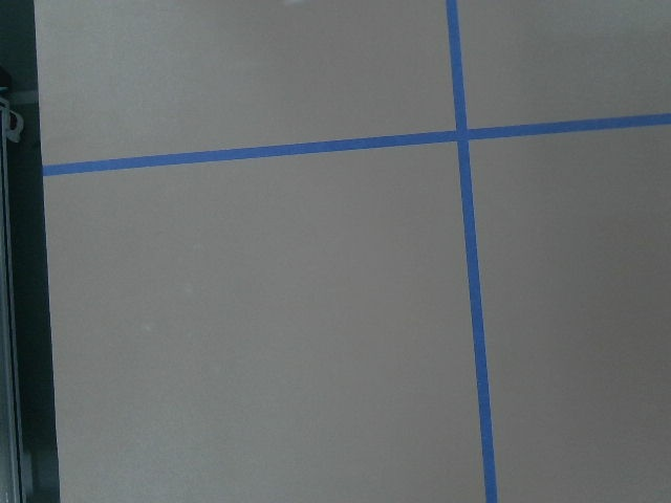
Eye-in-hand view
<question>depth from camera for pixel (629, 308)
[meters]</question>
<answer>Roughly 0.431 meters.</answer>
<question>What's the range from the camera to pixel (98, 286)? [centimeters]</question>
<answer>45.3 centimeters, roughly.</answer>
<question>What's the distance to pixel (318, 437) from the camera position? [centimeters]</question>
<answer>It's about 44.1 centimeters away.</answer>
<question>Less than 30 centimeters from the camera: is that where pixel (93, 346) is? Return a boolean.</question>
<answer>false</answer>
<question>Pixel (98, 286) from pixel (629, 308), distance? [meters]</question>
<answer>0.482 meters or so.</answer>
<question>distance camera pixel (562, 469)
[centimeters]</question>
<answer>Somewhere near 43.0 centimeters.</answer>
